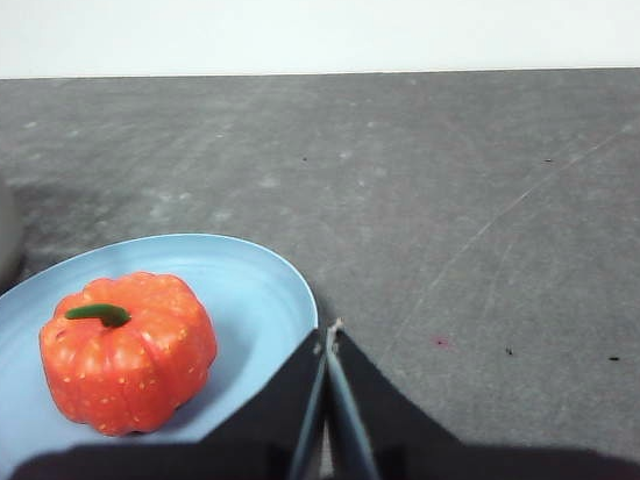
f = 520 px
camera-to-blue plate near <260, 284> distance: 33.8 cm
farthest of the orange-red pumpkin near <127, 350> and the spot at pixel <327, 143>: The spot at pixel <327, 143>
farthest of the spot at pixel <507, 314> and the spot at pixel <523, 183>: The spot at pixel <523, 183>
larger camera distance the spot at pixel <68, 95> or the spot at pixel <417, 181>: The spot at pixel <68, 95>
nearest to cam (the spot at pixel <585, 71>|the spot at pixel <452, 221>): The spot at pixel <452, 221>
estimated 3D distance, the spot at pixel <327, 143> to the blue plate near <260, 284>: 24.5 cm
